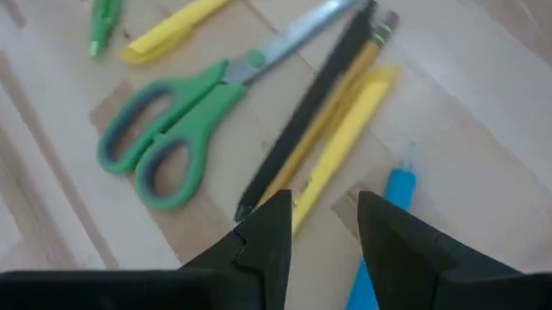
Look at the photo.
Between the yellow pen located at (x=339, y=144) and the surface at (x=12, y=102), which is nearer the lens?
yellow pen located at (x=339, y=144)
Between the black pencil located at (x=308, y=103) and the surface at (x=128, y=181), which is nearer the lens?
black pencil located at (x=308, y=103)
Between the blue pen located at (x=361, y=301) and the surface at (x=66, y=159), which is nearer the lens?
blue pen located at (x=361, y=301)
